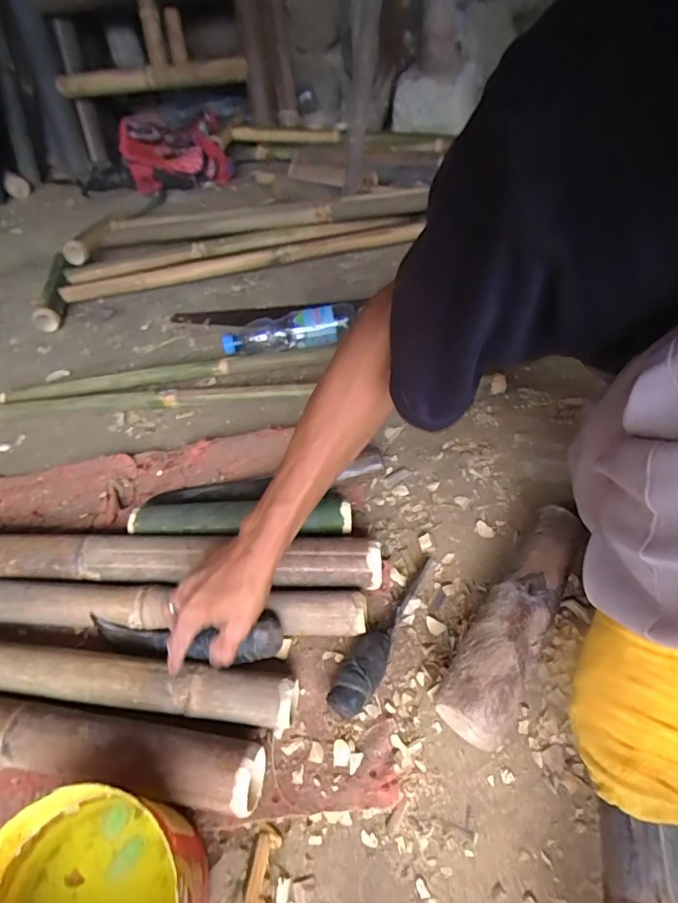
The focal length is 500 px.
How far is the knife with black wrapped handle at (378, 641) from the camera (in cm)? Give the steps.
Edges: (428, 557), (346, 720)
Actual size ≈ 19.8 cm
Size in pixels = sqrt((428 - 346)^2 + (720 - 557)^2) = 182 px
Depth = focal length * actual size / size in pixels = 500 * 19.8 / 182 = 54.4 cm
